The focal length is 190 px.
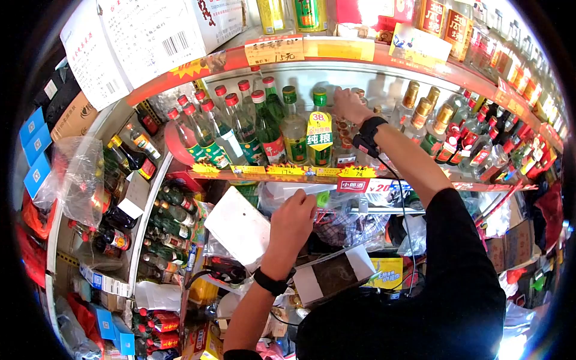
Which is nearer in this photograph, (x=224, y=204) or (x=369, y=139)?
(x=369, y=139)

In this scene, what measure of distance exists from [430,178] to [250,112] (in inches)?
17.61

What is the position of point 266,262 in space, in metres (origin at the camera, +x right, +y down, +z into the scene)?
(-0.056, 0.145, 0.324)

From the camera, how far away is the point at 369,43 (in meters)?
0.196

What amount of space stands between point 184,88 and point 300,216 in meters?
0.886

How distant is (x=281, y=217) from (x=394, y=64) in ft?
1.103

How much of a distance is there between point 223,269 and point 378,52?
0.993 meters

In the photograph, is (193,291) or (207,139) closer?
(207,139)

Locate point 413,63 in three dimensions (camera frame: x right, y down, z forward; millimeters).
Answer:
(187, -195, 201)

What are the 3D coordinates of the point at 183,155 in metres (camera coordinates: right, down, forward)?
(-0.533, -0.143, 0.749)

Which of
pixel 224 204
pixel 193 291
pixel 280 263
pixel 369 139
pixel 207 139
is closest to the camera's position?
pixel 280 263

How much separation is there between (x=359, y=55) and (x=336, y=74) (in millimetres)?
400

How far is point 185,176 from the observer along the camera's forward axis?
0.929m

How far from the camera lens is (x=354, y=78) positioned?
1.860 ft

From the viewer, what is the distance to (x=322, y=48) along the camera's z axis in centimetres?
21.4

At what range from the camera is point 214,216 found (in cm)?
78.3

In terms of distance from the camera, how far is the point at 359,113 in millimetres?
367

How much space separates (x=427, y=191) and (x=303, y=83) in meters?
0.545

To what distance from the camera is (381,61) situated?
0.215 meters

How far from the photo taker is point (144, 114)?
0.748m

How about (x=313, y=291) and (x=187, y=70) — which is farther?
(x=313, y=291)

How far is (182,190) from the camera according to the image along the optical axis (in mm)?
1036

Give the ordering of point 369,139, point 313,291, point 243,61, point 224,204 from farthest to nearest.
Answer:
point 224,204
point 313,291
point 369,139
point 243,61
